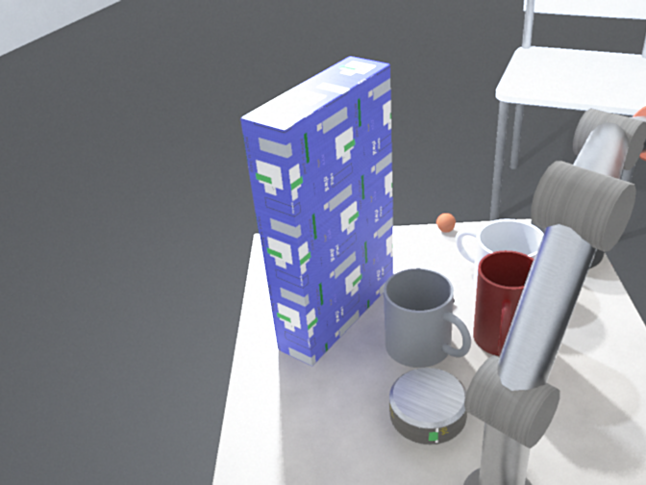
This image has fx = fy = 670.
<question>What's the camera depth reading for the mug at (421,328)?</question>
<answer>762 mm.</answer>
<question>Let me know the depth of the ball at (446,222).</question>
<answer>1003 mm.</answer>
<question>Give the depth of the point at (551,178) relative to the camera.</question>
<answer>490 mm.</answer>
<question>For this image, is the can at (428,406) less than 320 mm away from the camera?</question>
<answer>No.</answer>
